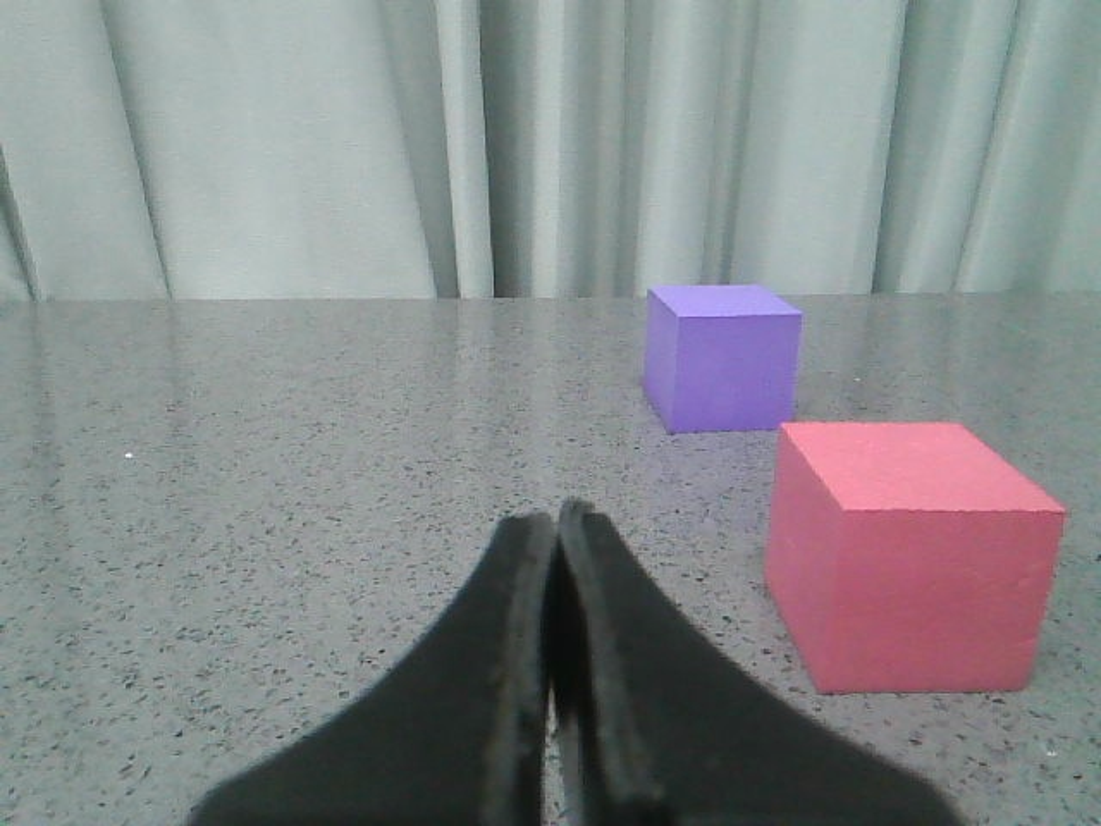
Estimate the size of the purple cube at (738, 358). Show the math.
Actual span ≈ 7.9 cm
Edges: (645, 358), (795, 358)
Span in pixels = 795 − 645 = 150 px
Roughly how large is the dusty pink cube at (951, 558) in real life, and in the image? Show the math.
Actual span ≈ 8.6 cm
Edges: (766, 555), (1055, 560)
Span in pixels = √((1055 − 766)² + (560 − 555)²) = 289 px
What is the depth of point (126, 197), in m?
0.607
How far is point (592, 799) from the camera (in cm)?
7.4
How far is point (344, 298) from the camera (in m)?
0.646
